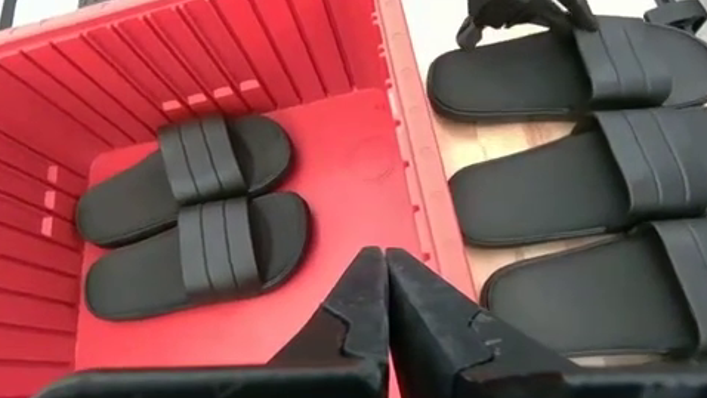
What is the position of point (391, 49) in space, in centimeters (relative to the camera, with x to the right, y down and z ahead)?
(2.8, -11.0, 34.9)

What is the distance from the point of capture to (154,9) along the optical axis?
0.416 metres

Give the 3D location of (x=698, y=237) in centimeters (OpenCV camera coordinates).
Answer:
(28.0, 3.1, 39.5)

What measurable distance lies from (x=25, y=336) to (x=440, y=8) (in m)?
0.591

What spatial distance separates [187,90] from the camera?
52.4 cm

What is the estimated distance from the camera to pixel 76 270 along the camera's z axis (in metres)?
0.545

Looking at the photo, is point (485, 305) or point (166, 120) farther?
point (166, 120)

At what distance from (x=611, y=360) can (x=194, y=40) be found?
472mm

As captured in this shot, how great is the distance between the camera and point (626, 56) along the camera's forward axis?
1.540 feet

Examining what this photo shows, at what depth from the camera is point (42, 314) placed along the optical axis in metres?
0.485

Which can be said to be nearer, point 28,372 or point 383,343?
point 383,343

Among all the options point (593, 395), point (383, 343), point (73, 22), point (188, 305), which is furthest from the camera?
point (188, 305)

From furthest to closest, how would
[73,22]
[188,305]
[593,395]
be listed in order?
[188,305]
[73,22]
[593,395]

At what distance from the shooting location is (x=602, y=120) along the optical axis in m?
0.442

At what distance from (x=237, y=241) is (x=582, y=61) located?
0.408 metres

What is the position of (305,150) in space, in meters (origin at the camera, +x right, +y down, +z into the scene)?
(-0.057, -0.058, 0.563)

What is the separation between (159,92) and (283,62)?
0.143 meters

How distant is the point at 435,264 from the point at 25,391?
417mm

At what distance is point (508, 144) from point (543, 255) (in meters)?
0.130

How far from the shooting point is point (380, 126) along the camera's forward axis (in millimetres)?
557

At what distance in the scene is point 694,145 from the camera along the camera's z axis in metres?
0.437

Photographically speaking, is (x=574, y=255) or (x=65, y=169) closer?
(x=574, y=255)

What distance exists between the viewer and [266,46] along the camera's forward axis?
18.91 inches
